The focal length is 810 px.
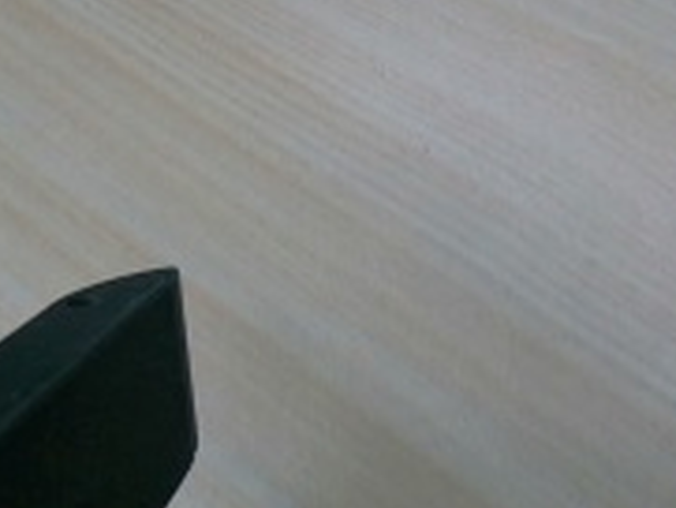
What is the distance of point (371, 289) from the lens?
0.136 metres

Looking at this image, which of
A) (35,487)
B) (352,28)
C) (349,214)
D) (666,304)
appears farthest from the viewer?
(352,28)

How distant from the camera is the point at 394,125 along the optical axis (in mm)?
151

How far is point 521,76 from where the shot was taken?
15.0 centimetres

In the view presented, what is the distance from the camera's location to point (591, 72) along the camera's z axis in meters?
0.148

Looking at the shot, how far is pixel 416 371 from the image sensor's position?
0.418 ft

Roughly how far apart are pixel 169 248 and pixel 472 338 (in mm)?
55

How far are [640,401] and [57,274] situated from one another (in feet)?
0.326

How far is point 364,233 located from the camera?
14.1 cm

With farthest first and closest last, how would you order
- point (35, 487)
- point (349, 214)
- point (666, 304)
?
point (349, 214) > point (666, 304) > point (35, 487)

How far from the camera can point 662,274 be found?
0.126 m

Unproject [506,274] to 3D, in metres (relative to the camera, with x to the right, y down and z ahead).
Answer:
(0.028, 0.003, 0.132)

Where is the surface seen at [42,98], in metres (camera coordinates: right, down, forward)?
(-0.055, -0.030, 0.171)

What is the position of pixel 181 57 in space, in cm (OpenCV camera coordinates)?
(-3.0, -3.9, 16.9)

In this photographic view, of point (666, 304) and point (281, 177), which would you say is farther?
point (281, 177)

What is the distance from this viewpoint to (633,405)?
11.7 centimetres

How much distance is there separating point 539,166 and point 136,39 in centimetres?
8.7

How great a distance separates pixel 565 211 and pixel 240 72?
70 mm

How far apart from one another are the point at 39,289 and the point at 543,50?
0.099m

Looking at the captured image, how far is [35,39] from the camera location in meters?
0.179

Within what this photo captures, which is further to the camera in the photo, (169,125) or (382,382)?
(169,125)

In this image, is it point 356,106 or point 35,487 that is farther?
point 356,106

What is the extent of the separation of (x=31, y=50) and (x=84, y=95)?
0.060 ft
